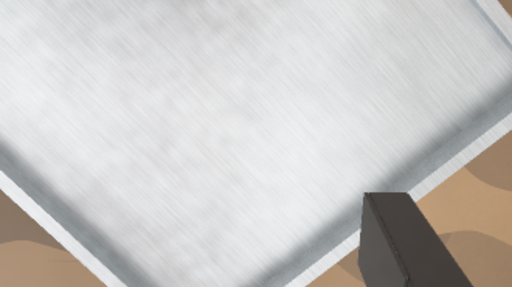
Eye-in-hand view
[request] Robot, is the tray at <204, 28> under 4 inches from your finger tips?
[reply] No.
[request] Should the jaws be shifted right to match up with point <236, 180>?
[reply] Yes.
[request] Tell me the distance from the viewpoint to point <236, 180>. Give it in inches.
[reply] About 13.1 inches.
